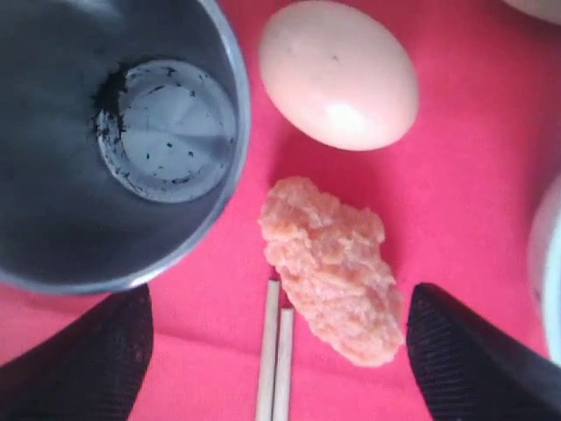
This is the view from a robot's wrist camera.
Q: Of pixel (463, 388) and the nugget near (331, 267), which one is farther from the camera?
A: The nugget near (331, 267).
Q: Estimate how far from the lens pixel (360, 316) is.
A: 14.8 cm.
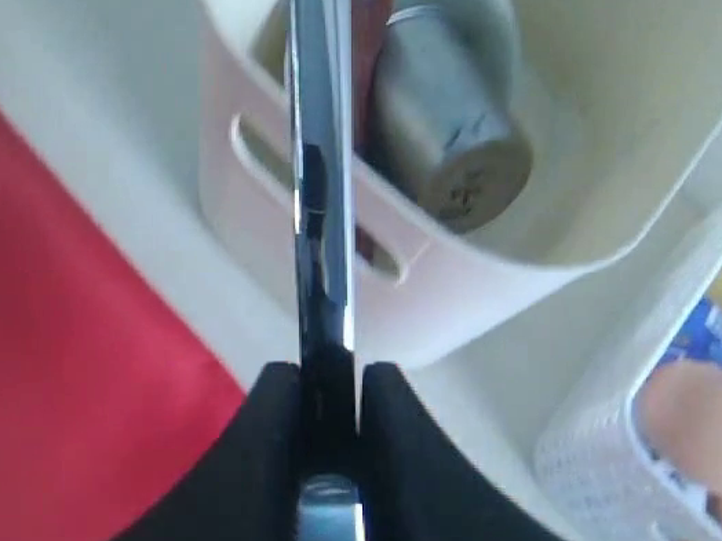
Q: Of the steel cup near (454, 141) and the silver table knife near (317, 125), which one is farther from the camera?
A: The steel cup.
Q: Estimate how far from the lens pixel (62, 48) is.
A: 35.6 cm.
